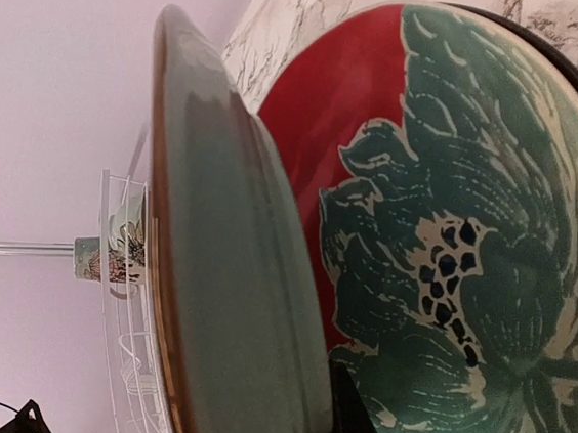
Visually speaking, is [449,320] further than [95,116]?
No

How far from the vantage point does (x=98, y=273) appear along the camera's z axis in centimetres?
55.2

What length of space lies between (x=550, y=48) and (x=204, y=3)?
1.171ft

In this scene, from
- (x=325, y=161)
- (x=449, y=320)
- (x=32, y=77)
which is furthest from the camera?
(x=32, y=77)

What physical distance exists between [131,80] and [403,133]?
40.6 cm

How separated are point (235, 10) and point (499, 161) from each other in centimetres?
34.9

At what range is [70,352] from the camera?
0.811 m

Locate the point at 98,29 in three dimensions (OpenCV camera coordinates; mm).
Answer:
(-216, -211, 321)

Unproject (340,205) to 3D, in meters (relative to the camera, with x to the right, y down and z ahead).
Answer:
(0.023, -0.005, 0.158)

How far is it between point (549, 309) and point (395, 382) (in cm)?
7.1

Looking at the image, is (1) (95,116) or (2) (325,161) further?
(1) (95,116)

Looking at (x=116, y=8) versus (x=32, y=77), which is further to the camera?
(x=32, y=77)

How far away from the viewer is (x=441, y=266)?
111 mm

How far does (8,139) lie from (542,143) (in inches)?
25.52

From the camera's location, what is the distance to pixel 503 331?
8.7 centimetres

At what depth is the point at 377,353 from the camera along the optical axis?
0.135 m

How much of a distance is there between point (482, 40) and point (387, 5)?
0.043 metres

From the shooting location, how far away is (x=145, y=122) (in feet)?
1.619

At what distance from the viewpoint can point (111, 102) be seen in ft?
1.435

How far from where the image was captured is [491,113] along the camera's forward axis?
3.46 inches

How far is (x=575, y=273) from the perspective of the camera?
0.065 metres

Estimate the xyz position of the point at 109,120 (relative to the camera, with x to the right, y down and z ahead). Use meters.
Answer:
(-0.271, -0.143, 0.471)

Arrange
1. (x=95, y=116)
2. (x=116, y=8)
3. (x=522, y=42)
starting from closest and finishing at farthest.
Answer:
1. (x=522, y=42)
2. (x=116, y=8)
3. (x=95, y=116)
